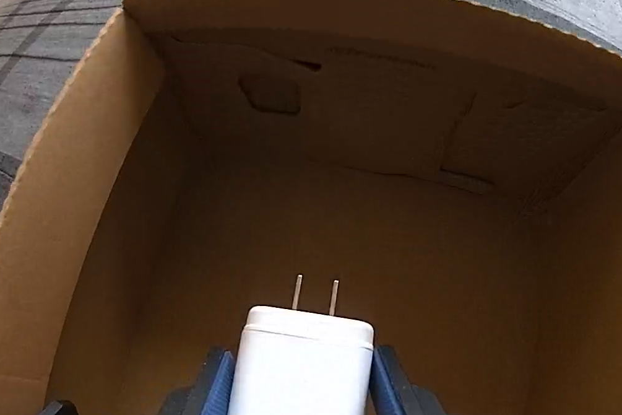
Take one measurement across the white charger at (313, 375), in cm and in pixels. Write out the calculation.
Real span ~ 3.9 cm
Opposite edges: (236, 363), (368, 384)
Span in pixels = sqrt((368 - 236)**2 + (384 - 363)**2) = 134 px
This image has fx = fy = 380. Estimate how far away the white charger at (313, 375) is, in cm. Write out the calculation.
Distance = focal length * real span / span in pixels = 380 * 3.9 / 134 = 11.1 cm
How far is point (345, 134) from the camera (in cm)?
18.1
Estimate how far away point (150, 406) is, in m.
0.181
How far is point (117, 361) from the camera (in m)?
0.180
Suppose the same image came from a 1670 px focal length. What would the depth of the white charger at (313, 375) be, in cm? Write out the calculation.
Distance = focal length * real span / span in pixels = 1670 * 3.9 / 134 = 48.6 cm
